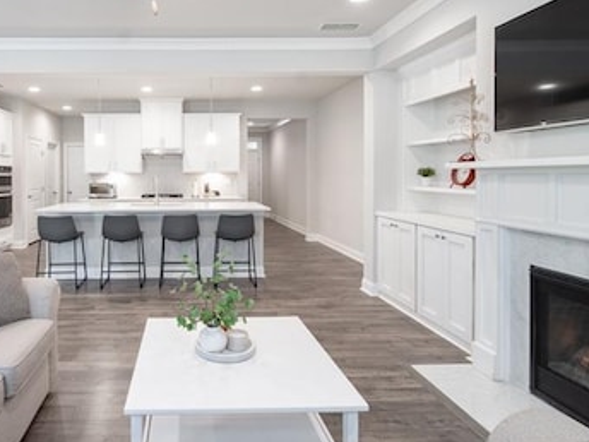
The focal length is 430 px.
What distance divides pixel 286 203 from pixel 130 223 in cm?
597

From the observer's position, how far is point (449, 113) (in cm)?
437

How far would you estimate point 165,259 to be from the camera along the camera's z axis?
516 cm

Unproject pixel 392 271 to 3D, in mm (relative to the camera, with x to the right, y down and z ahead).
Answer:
(859, 458, 4518)

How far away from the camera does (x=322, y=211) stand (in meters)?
8.13

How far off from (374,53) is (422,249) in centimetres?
208

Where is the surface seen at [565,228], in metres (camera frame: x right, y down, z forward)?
(1.27, 0.02, 2.50)

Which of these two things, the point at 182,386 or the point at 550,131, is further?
the point at 550,131

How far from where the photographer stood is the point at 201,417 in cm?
209

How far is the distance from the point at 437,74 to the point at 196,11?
223cm

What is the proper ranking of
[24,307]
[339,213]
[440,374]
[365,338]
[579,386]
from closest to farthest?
[24,307] → [579,386] → [440,374] → [365,338] → [339,213]

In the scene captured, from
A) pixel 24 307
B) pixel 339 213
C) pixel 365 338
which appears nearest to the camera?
pixel 24 307

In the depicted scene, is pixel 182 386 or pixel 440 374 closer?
pixel 182 386

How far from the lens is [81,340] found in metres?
3.12

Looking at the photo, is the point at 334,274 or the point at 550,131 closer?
the point at 550,131

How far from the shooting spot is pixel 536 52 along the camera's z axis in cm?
260

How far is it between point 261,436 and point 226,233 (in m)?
3.00

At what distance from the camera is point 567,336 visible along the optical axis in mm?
2668

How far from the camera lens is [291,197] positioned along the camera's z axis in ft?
32.6

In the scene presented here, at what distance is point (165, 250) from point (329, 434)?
3471 mm

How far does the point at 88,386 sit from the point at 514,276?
2.62 metres

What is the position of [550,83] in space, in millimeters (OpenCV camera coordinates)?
(1259, -729, 2530)

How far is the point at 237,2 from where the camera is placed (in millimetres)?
3340
